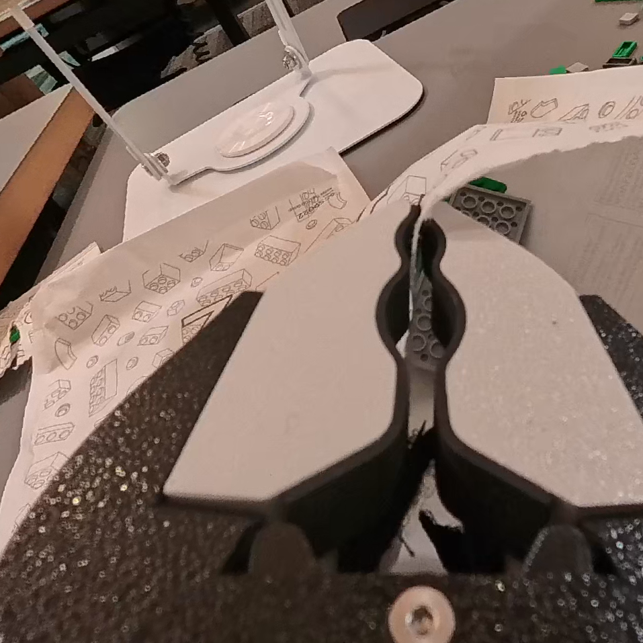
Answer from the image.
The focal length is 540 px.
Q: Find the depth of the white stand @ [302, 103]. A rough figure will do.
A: ~39 centimetres
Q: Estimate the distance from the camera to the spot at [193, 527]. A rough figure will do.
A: ~7 centimetres
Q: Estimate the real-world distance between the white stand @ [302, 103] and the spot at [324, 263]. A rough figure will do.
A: ~32 centimetres
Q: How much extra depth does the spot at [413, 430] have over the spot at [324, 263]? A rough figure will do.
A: ~7 centimetres
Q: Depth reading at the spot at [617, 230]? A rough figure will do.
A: ~12 centimetres
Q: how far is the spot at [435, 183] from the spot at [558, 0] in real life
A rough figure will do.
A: ~31 centimetres
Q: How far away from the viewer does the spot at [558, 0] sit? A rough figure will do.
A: ~33 centimetres
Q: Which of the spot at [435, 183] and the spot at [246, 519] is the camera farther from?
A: the spot at [435, 183]
